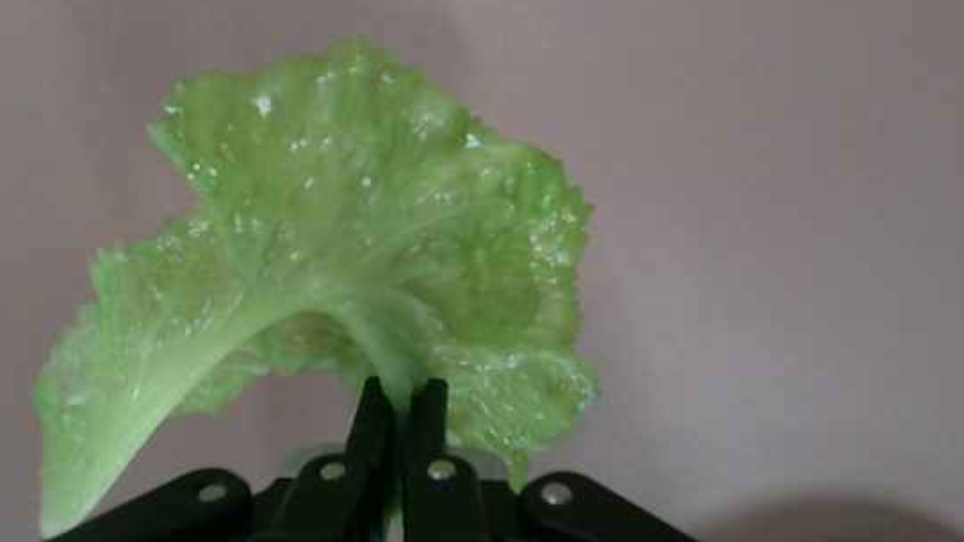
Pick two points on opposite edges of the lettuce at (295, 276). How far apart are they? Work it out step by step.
Physical span ≈ 11.0 cm
Edges: (98, 298), (584, 244)
Span in the image = √((584 - 98)² + (298 - 244)²) = 489 px
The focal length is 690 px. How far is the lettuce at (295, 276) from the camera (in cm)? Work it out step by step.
Distance from the camera = focal length · physical span / span in the image = 690 · 11.0 / 489 = 15.5 cm
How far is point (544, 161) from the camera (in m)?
0.164
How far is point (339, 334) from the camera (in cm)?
16.2
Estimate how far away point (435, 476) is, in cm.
11.7
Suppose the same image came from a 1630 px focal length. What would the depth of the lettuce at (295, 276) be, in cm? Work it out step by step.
Distance from the camera = focal length · physical span / span in the image = 1630 · 11.0 / 489 = 36.7 cm
